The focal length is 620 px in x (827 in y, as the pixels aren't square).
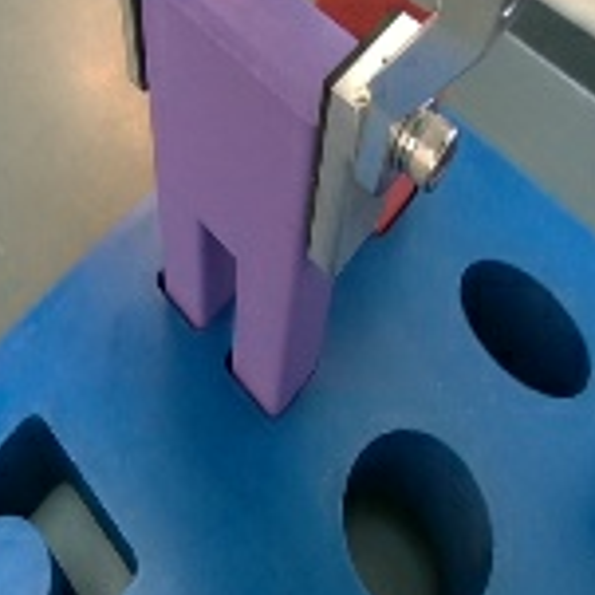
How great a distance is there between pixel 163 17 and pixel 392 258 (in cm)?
11.5

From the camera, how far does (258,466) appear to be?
7.30 inches

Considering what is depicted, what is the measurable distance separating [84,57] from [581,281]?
0.242 meters

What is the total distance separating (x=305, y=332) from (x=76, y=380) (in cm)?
7.4

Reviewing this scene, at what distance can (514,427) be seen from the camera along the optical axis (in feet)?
0.659

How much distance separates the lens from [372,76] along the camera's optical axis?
0.361ft

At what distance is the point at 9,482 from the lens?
19.5 centimetres

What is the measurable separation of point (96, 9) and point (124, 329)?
0.186m

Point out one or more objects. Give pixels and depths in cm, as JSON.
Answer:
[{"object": "board", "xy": [124, 388], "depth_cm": 18.9}]

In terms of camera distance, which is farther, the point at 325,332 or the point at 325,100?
the point at 325,332

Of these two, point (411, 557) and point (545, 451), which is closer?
point (545, 451)

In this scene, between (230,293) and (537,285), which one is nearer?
(230,293)

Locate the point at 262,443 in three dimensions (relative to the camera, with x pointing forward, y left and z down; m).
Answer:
(0.189, 0.011, 0.033)

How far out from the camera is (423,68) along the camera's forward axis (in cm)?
10.4

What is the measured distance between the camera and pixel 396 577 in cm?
22.7

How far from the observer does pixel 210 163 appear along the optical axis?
146 millimetres

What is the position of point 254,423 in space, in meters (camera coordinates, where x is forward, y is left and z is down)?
(0.191, 0.014, 0.029)

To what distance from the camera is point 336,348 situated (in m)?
0.204
